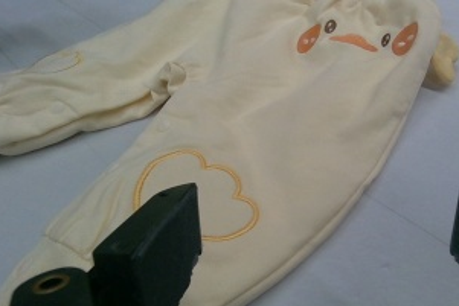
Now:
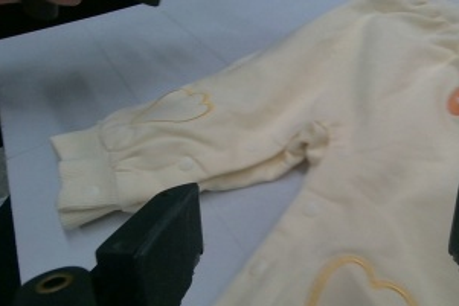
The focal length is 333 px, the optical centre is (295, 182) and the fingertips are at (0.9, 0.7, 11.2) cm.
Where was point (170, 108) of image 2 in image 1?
[42, 66]
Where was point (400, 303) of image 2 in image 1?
[226, 178]
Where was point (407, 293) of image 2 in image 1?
[234, 172]
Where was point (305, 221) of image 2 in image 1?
[158, 135]
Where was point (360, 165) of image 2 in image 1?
[210, 91]
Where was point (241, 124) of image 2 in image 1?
[112, 73]
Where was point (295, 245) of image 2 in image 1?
[144, 150]
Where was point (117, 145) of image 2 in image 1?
out of view
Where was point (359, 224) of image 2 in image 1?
[201, 131]
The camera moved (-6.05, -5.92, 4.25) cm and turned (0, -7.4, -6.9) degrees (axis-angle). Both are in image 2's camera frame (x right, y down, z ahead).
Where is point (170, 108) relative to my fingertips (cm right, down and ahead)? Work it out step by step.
In image 1: (42, 66)
Lens distortion: small
Without the rotation = (42, 66) rotated by (0, 7.4, 6.9) degrees = (118, 50)
Shift in y = 50 − 108 = -58 px
Pixels from centre = 50 − 182 = -132 px
Depth = (focal length × move down − pixels from centre × move ahead) ÷ shift = (333 × (-5.92) − (-132) × 4.25) ÷ (-58) = (-1971.36 − (-561)) ÷ (-58) = -1410.36 ÷ (-58) = 24.3 cm
Right of the camera = (x − centre x) × depth ÷ focal length = (170 − 295) × 24.3 ÷ 333 = -9.1 cm
Down from the camera = (y − centre y) × depth ÷ focal length = (108 − 182) × 24.3 ÷ 333 = -5.4 cm
Offset = (right, down, depth) − fingertips = (-9.1, -5.4, 24.3) − (0.9, 0.7, 11.2) = (-10.0, -6.1, 13.1) cm
Between the fingers? no
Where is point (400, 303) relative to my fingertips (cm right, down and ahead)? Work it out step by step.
In image 1: (226, 178)
Lens distortion: small
Without the rotation = (226, 178) rotated by (0, 7.4, 6.9) degrees = (271, 173)
Shift in y = 173 − 303 = -130 px
Pixels from centre = 173 − 182 = -9 px
Depth = (focal length × move down − pixels from centre × move ahead) ÷ shift = (333 × (-5.92) − (-9) × 4.25) ÷ (-130) = (-1971.36 − (-38.25)) ÷ (-130) = -1933.11 ÷ (-130) = 14.9 cm
Right of the camera = (x − centre x) × depth ÷ focal length = (400 − 295) × 14.9 ÷ 333 = 4.7 cm
Down from the camera = (y − centre y) × depth ÷ focal length = (303 − 182) × 14.9 ÷ 333 = 5.4 cm
Offset = (right, down, depth) − fingertips = (4.7, 5.4, 14.9) − (0.9, 0.7, 11.2) = (3.8, 4.7, 3.7) cm
Between the fingers? no
